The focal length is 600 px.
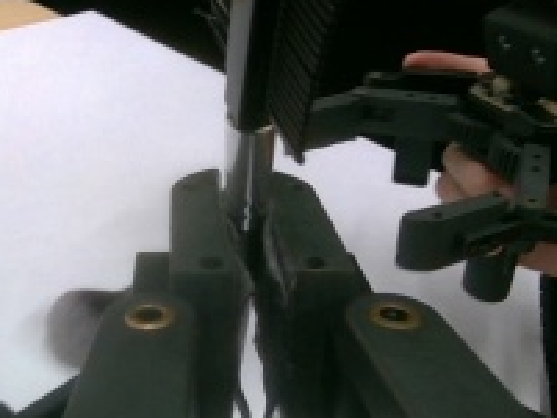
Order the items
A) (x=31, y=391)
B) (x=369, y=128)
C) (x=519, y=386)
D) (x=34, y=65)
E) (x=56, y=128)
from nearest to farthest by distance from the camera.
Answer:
(x=31, y=391), (x=369, y=128), (x=519, y=386), (x=56, y=128), (x=34, y=65)

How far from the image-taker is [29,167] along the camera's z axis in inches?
14.49

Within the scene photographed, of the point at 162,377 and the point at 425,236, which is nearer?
the point at 162,377

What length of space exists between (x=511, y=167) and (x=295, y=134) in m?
0.203

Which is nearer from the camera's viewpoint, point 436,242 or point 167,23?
point 436,242

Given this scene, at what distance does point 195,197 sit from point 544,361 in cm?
36.1

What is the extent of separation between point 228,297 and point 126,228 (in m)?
0.290

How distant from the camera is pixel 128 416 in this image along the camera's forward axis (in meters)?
0.056

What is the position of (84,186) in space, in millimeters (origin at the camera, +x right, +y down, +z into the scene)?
(-124, -14, 372)

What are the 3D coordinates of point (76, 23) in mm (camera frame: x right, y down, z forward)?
(-207, -191, 586)

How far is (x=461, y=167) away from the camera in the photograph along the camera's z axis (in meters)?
0.299

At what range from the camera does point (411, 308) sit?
0.075m

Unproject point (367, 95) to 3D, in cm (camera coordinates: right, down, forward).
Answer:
(4.2, -5.5, 30.0)

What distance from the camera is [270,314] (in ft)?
0.289

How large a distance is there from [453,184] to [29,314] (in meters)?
0.214

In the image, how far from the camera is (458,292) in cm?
42.3

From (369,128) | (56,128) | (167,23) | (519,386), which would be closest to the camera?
(369,128)

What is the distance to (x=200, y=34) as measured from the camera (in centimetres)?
114.9

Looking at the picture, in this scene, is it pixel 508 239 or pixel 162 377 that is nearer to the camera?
pixel 162 377

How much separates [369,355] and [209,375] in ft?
0.077

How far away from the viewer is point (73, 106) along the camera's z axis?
17.73 inches

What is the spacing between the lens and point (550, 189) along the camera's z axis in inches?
10.84
